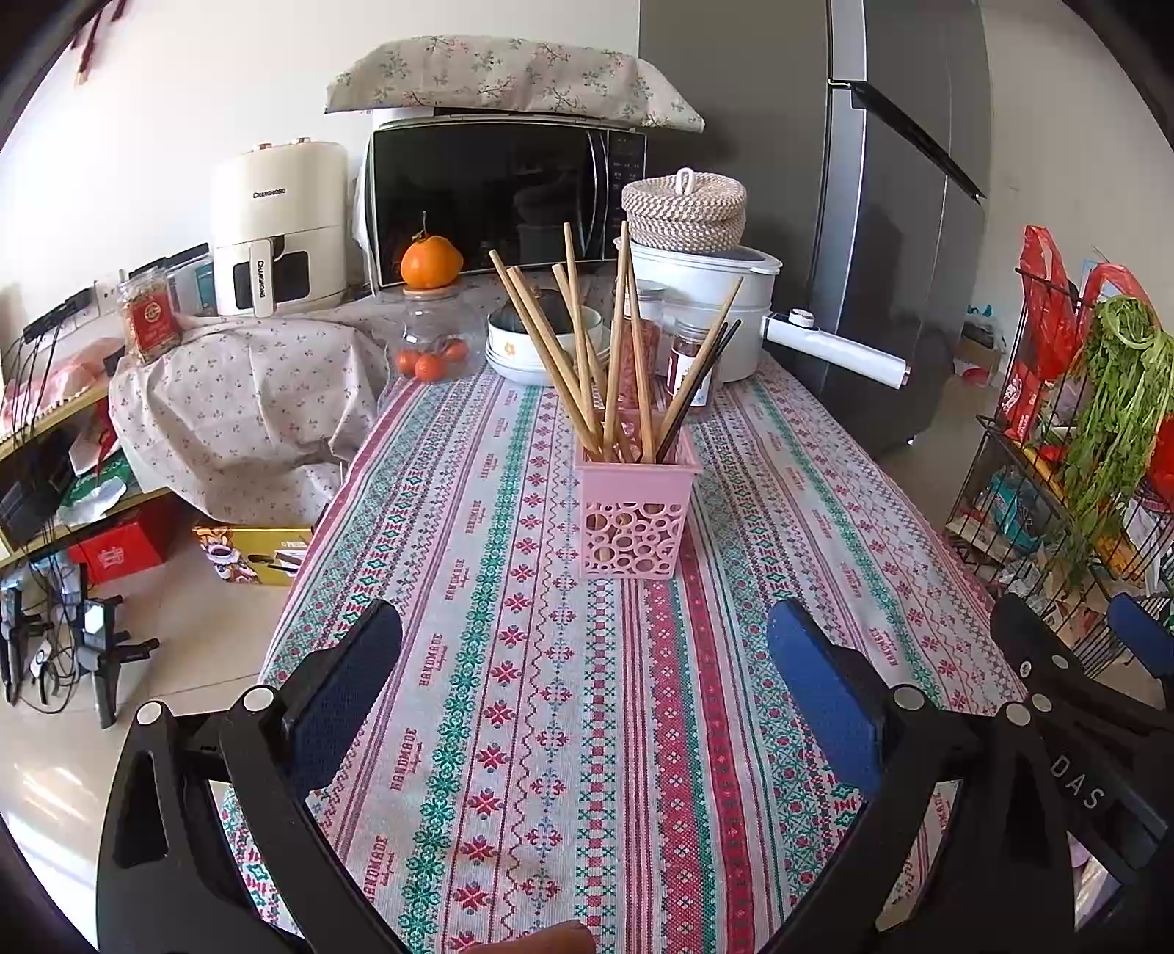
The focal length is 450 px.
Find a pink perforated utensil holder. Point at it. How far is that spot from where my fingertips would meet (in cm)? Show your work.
Where the fingertips would meet: at (585, 597), depth ≈ 13.1 cm
Pink perforated utensil holder: at (633, 508), depth ≈ 28.6 cm
Ahead = object depth − fingertip depth = 28.6 − 13.1 = 15.5 cm
Right of the fingertips ≈ 3.0 cm
Down from the fingertips ≈ -1.7 cm
Straight-line distance = √(ahead² + right² + down²) = √(15.5² + 3.0² + (-1.7)²) = 15.9 cm
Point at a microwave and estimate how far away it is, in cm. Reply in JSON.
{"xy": [483, 180], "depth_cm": 55.3}
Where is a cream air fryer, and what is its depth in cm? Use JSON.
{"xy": [279, 200], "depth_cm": 45.5}
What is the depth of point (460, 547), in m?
0.347
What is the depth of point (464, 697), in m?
0.240
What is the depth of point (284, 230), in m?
0.485
